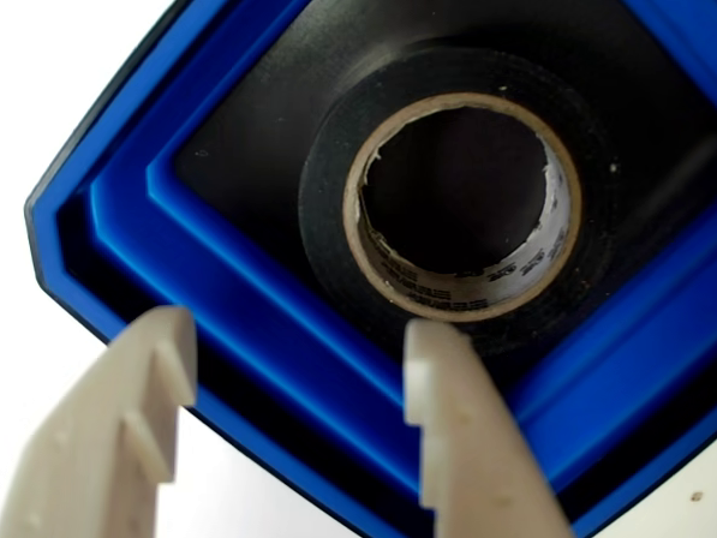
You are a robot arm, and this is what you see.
**Work out how far the spot at <300, 72> is from the camera's viewpoint. Answer in cm. Round it. Just the number.**
12

**How far off is the spot at <584, 48> from whoever took this picture in cm? Round it. Just the number.**
11

**Tell me how far into the scene the tape at pixel <464, 202> sits, measured from the camera. Answer in cm. Round it. Just the number.**
13

**The spot at <623, 61> — depth in cm? Round it. Just the number.**
11

**Tell me the distance from the viewpoint to the spot at <260, 186>. Answer in cm. Round it. Just the number.**
13

